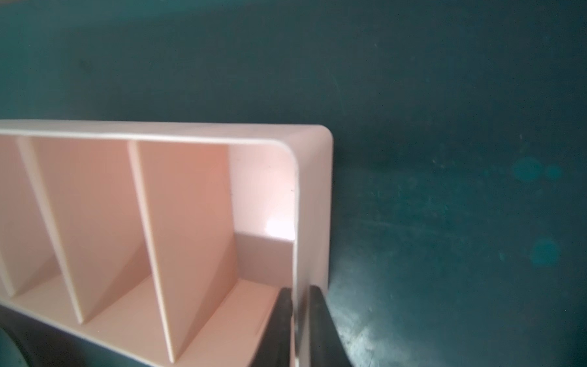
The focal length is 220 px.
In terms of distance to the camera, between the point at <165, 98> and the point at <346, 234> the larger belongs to the point at <165, 98>.
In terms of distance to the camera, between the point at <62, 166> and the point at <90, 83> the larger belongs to the point at <90, 83>.
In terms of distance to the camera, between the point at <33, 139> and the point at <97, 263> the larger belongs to the point at <97, 263>.
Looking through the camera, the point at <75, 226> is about 13 centimetres away.
